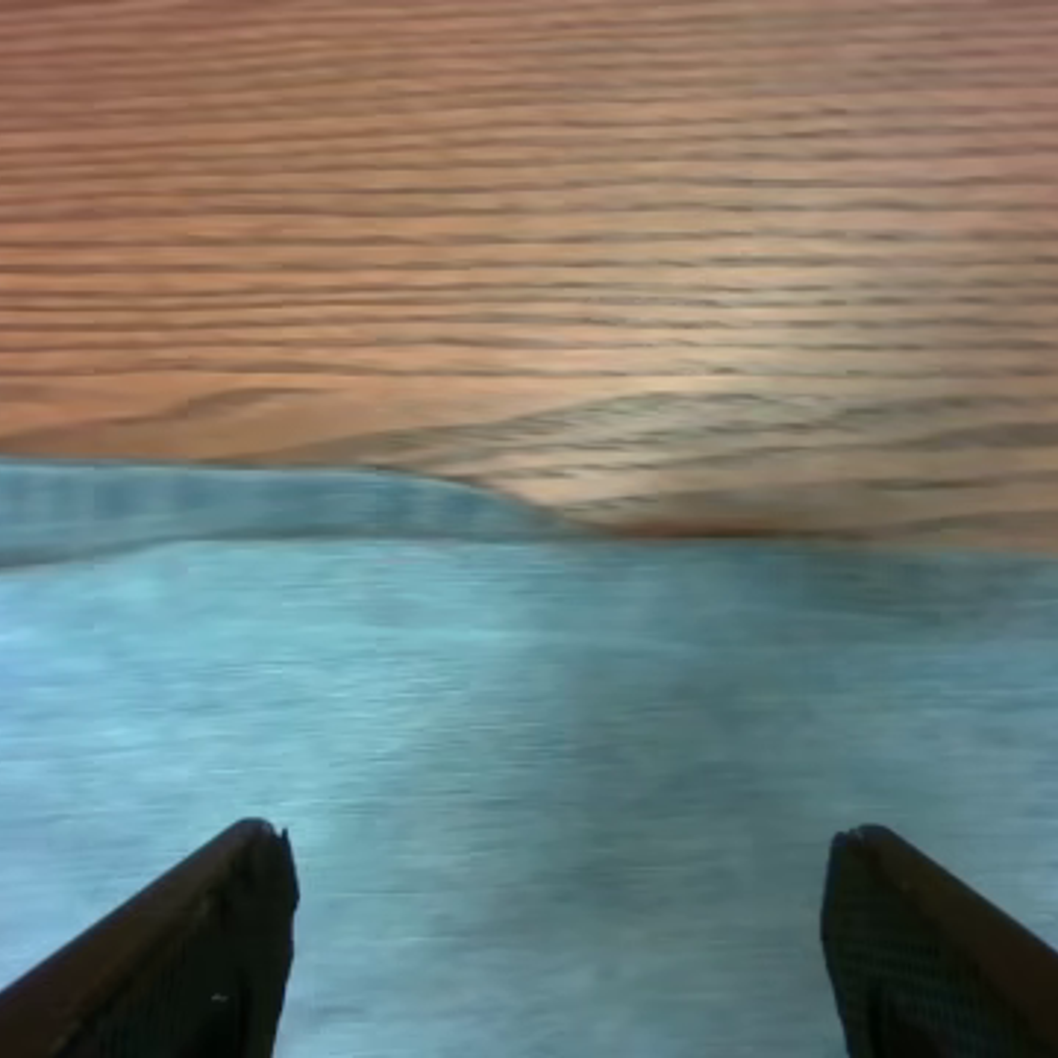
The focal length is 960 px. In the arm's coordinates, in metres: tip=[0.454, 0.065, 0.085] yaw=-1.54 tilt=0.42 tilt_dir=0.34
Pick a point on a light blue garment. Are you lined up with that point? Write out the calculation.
Light blue garment: pixel (559, 730)
Spot straight below the gripper: (622, 690)
Gap right in the picture ≈ -0.012 m
Gap up in the picture ≈ -0.008 m
Picture right, in the arm's axes = (cos(yaw), sin(yaw)) = (cos(-1.54), sin(-1.54)) = (0.031, -1.000)
Picture up, in the arm's axes = (-sin(yaw), cos(yaw)) = (1.000, 0.031)
Move = gap right × picture right + gap up × picture up = -0.012 × (0.031, -1.000) + (-0.008) × (1.000, 0.031) = (-0.008, 0.012) m
Goal = tip + move = (0.454, 0.065) + (-0.008, 0.012) = (0.446, 0.077) m
Length of the move = √((-0.008)² + 0.012²) = 0.014 m
Lined up (within 0.02 m)? 0.014 < 0.02, so yes
